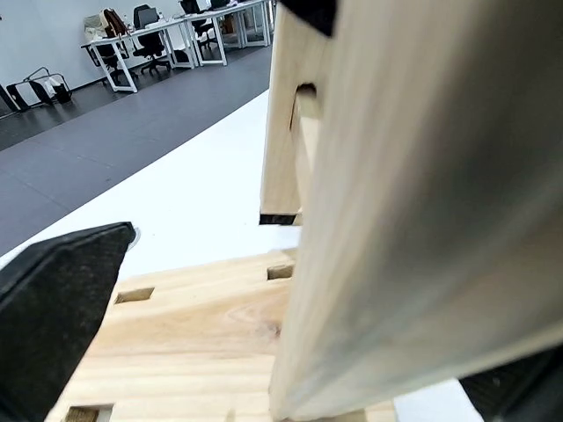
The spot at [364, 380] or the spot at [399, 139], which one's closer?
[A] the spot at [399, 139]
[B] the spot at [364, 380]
A
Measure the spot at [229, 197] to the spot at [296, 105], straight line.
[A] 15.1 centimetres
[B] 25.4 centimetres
B
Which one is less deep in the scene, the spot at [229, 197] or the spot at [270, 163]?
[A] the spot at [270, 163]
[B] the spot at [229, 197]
A
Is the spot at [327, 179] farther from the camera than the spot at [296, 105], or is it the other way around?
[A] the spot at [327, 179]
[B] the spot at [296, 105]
B
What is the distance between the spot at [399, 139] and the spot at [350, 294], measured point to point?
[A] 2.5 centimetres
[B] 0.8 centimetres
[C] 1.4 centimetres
A
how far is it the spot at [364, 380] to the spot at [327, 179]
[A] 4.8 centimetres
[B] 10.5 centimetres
A
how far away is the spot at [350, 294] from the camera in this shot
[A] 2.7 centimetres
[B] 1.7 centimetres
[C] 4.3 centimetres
C
